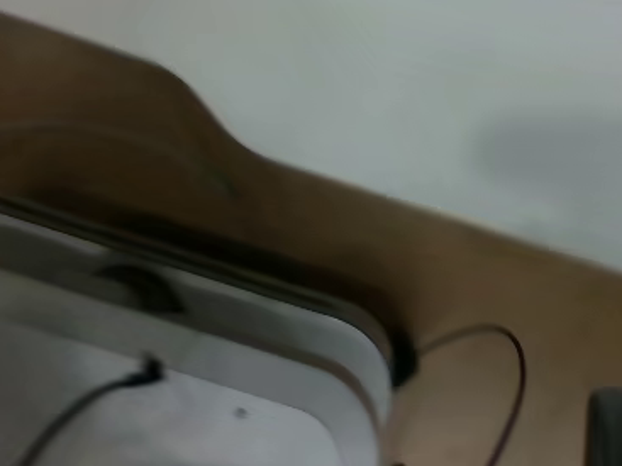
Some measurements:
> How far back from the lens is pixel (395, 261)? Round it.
51 in
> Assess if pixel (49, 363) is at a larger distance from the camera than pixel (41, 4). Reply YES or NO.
YES
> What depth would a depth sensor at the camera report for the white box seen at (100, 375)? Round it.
35 in
